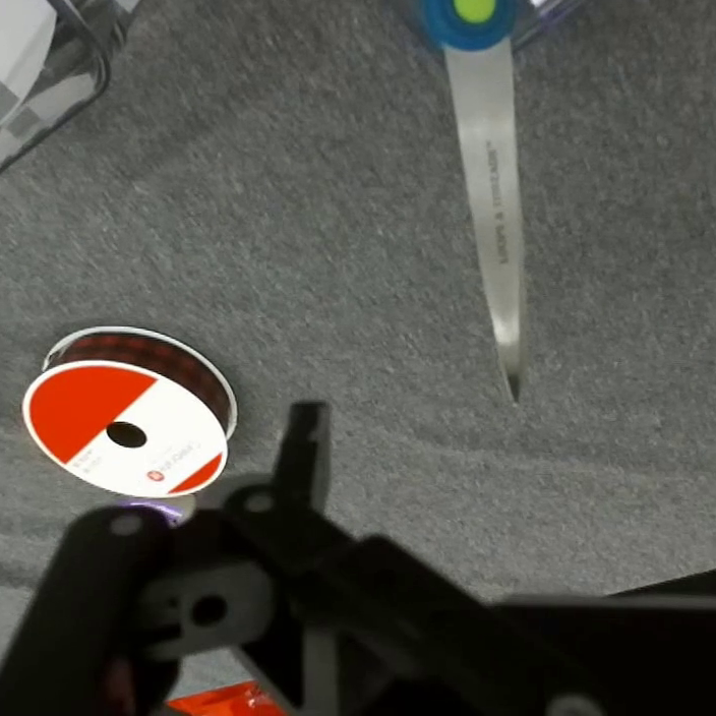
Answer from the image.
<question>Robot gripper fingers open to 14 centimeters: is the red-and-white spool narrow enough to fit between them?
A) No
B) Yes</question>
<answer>B)</answer>
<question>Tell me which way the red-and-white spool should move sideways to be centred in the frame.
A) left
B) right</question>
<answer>B)</answer>
